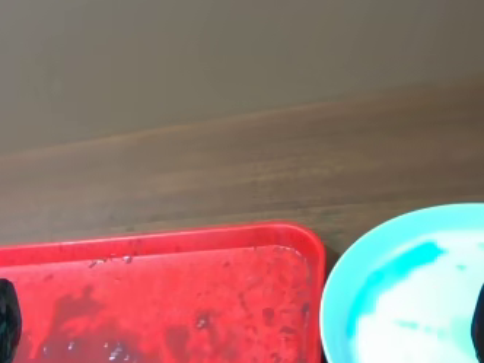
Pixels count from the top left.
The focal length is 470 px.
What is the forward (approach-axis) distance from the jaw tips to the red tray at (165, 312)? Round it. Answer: ~19 centimeters
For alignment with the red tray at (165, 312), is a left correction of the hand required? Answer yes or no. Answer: yes
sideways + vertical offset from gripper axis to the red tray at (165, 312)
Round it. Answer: left: 6 centimeters and down: 20 centimeters
